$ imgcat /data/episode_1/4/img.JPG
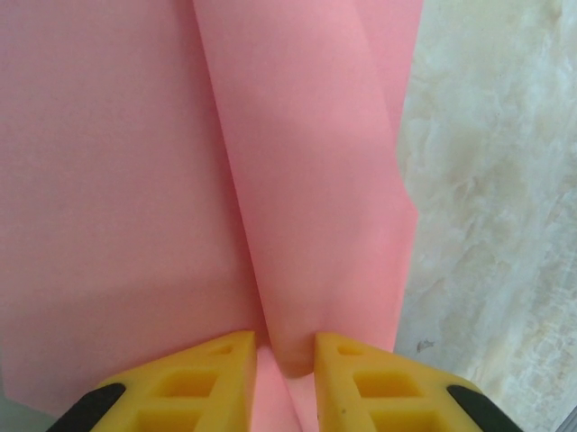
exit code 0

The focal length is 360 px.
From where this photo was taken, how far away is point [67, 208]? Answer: 6.2 centimeters
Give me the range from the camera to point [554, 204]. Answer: 21.0 centimeters
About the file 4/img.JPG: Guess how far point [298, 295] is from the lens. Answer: 9.8 centimeters
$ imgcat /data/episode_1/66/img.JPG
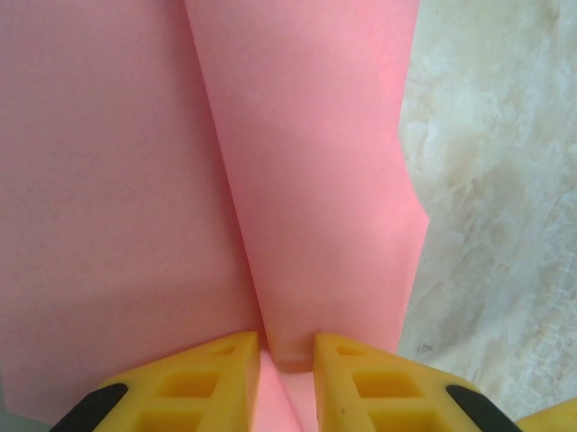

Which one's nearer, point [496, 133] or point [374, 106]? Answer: Point [374, 106]
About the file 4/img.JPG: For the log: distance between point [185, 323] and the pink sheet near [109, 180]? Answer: 3.7 centimeters
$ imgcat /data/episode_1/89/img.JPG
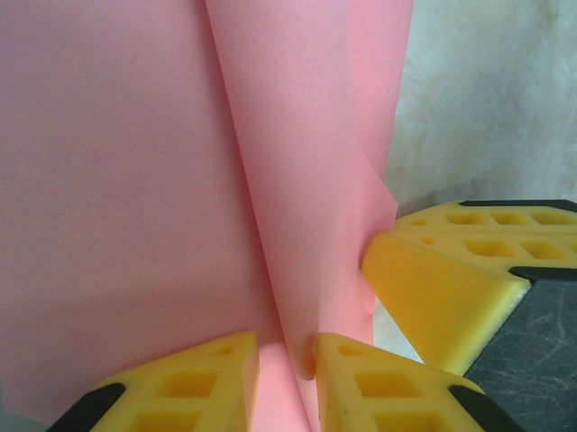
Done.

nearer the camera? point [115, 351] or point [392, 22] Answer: Point [115, 351]
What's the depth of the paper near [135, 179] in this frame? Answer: 6.7 centimeters
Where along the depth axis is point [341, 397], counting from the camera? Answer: 6.0 centimeters
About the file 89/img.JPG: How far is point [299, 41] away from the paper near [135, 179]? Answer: 4.6 centimeters
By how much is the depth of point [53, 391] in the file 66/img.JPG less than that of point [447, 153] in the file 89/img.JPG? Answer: 6.1 centimeters
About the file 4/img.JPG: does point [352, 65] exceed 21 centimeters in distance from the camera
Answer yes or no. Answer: No
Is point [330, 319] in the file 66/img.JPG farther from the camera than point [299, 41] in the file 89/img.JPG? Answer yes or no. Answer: Yes
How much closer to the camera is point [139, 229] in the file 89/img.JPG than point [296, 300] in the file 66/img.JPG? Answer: 2.7 centimeters
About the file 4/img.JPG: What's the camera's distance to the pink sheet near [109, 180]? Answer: 6.5 centimeters
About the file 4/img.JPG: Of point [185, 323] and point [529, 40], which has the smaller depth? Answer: Point [185, 323]
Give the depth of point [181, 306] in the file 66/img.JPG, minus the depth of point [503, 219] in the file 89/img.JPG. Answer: -2.6 centimeters
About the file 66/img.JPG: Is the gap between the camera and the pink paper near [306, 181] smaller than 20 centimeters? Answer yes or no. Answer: Yes
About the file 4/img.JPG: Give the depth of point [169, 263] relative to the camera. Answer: 7.5 centimeters
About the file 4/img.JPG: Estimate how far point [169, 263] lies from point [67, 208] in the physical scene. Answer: 2.2 centimeters
